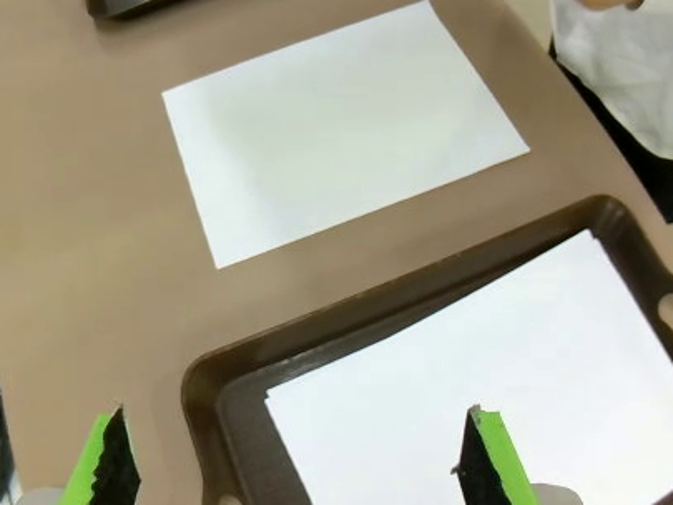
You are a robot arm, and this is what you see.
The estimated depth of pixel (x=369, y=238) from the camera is 49.6 cm.
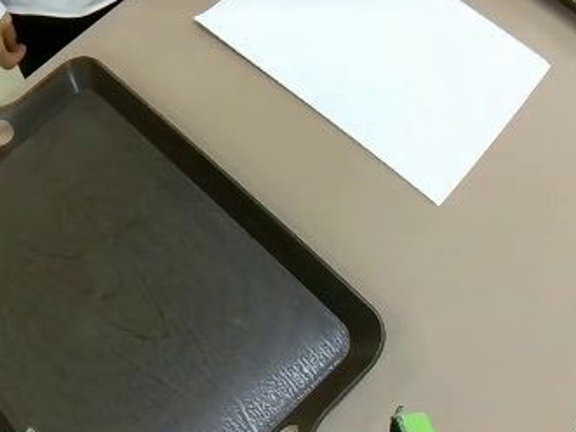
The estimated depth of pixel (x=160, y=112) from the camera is 57.3 cm.
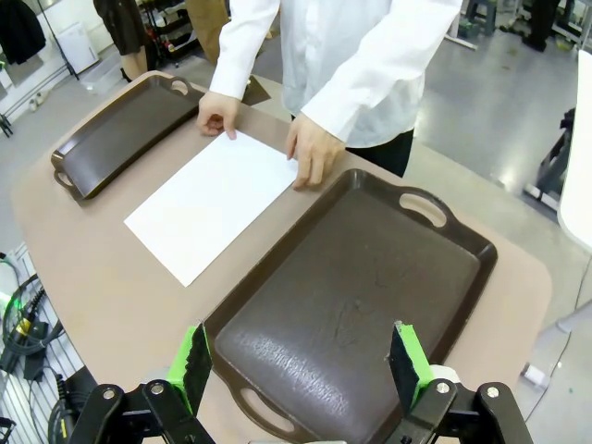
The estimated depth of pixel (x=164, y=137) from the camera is 70.1 cm.
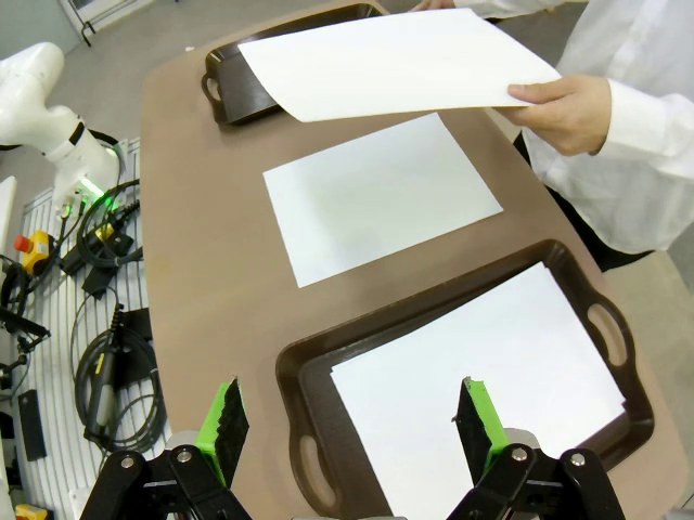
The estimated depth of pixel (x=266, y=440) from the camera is 42.1 cm.
